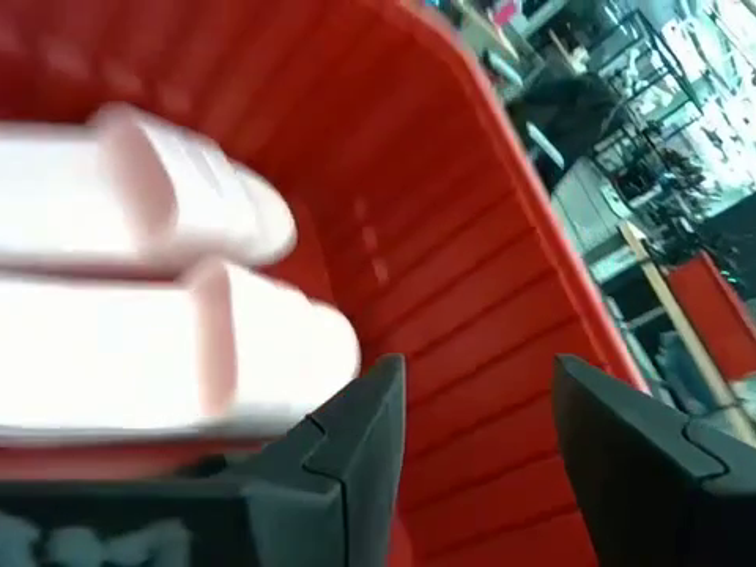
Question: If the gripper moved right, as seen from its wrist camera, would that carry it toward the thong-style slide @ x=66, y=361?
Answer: no

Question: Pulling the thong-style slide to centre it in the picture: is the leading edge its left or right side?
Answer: right

